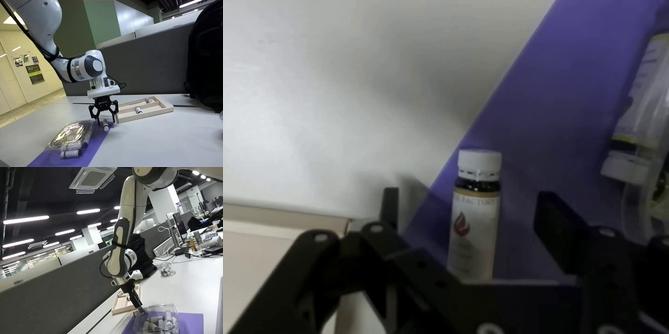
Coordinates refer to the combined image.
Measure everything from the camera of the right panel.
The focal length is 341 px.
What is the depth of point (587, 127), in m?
0.19
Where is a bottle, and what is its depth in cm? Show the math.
Position in the image: (476, 227)
Edge pixels: (451, 213), (498, 217)
Size in the image = sqrt((498 - 451)^2 + (217 - 213)^2) = 47 px
Real size: about 2.3 cm
Depth = focal length * real size / size in the image = 341 * 2.3 / 47 = 16.7 cm
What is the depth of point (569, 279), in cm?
20.5
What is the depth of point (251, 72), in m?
0.17
